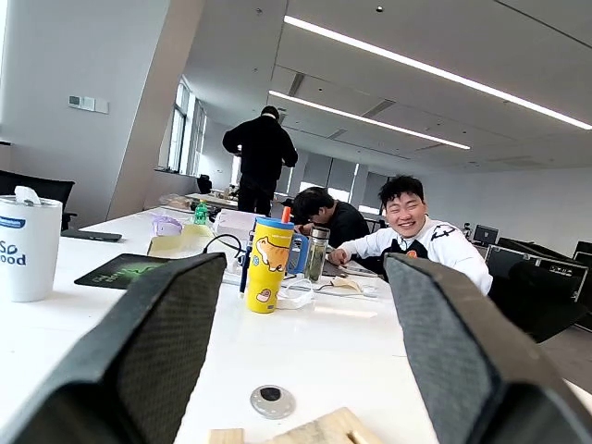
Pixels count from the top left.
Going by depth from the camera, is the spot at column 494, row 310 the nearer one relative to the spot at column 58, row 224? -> yep
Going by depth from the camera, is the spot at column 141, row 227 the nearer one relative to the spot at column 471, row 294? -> nope
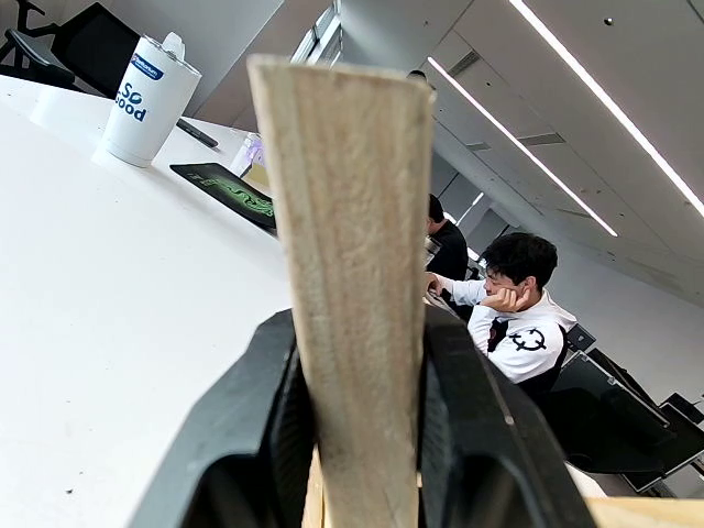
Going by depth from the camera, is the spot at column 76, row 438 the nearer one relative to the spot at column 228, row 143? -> yep
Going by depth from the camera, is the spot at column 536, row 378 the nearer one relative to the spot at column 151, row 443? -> nope
